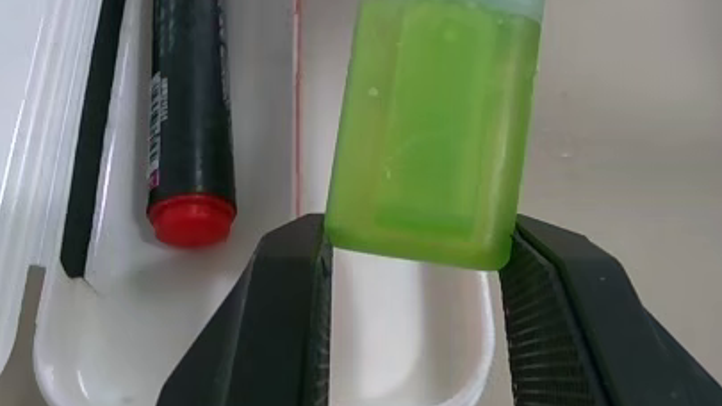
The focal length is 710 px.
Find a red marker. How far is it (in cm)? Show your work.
Pixel: (186, 45)
Endpoints: (152, 43), (225, 43)
Span in the image = 225 - 152 = 73 px
True span ~ 1.7 cm
Depth = focal length * true span / span in the image = 710 * 1.7 / 73 = 16.5 cm
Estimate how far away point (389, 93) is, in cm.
9.1
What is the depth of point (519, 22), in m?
0.09
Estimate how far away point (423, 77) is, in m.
0.09
